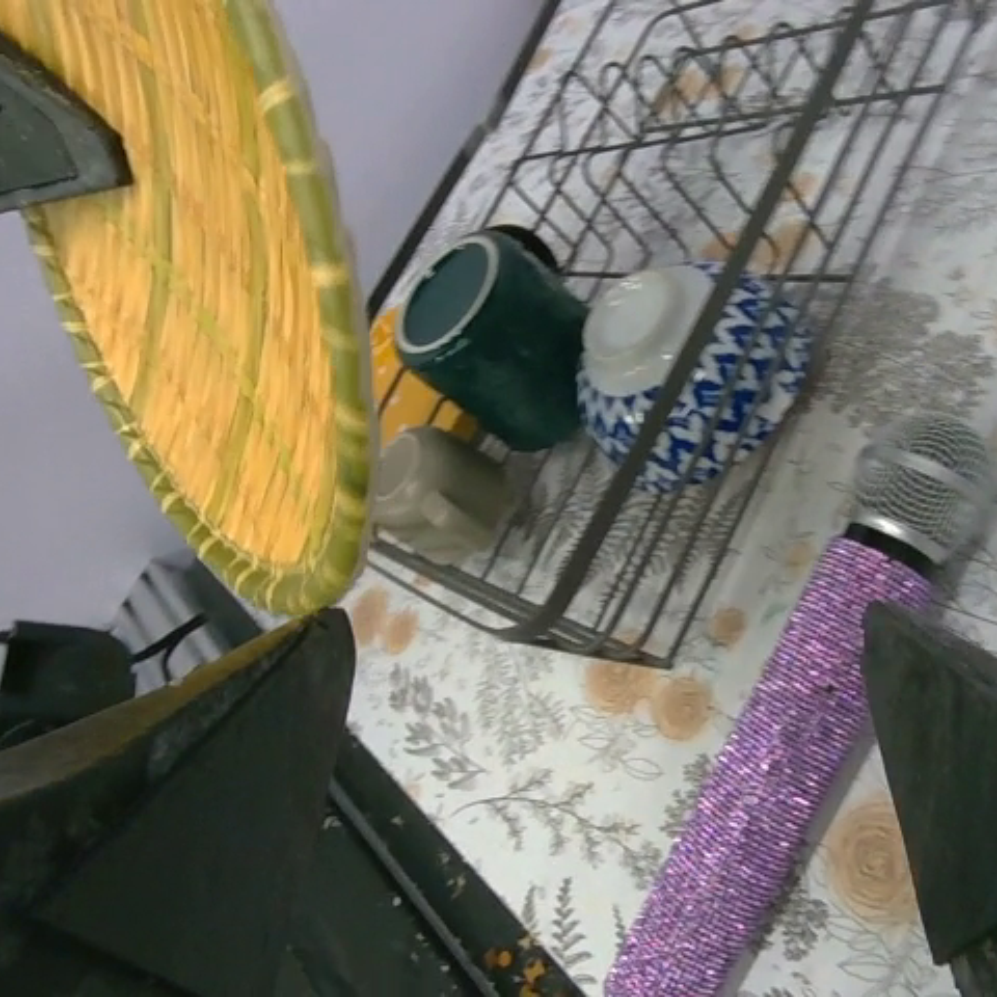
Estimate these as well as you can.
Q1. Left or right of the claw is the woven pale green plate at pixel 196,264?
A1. left

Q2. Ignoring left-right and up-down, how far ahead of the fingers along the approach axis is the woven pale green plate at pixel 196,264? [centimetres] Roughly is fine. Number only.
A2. 10

